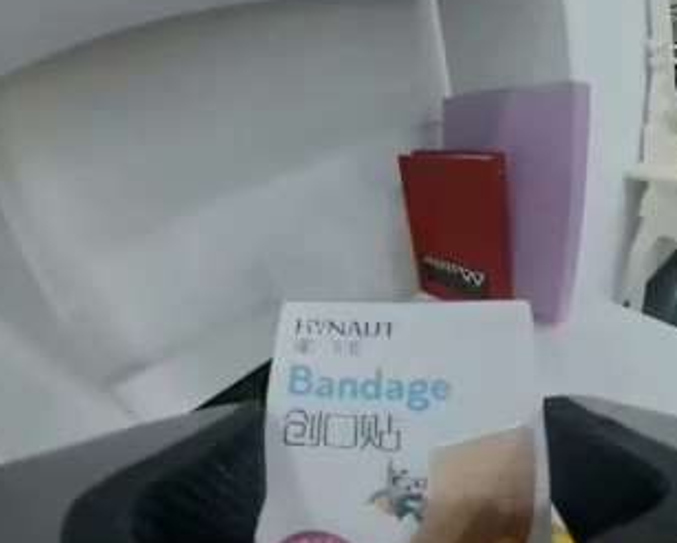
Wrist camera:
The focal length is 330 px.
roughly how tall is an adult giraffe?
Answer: an adult giraffe is usually around 4.5 to 5.5 metres tall.
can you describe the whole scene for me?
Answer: a white bandage box with english and chinese writing sits between two dark gripper fingers in the foreground. behind it, a flat red item with a dark label leans against a light purple slab. the surroundings are mostly plain white surfaces, with a bit of white furniture at the right edge.
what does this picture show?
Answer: a gripper around a white box of bandages, with a red item and a purple slab standing behind it in a white space.
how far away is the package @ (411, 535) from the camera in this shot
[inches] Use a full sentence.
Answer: From the viewpoint of this photo, the package @ (411, 535) is 2.7 in away.
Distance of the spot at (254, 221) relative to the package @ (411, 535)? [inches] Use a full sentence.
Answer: The distance separating the package @ (411, 535) and the spot at (254, 221) is roughly 18.5 in.
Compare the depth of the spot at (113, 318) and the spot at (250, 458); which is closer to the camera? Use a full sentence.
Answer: In the depth comparison of the spot at (113, 318) and the spot at (250, 458), the closer one is the spot at (250, 458).
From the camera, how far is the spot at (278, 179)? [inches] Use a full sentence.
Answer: The spot at (278, 179) lies at roughly 19.2 in from the camera.
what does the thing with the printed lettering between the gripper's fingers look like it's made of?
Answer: thin cardboard, by the look of it
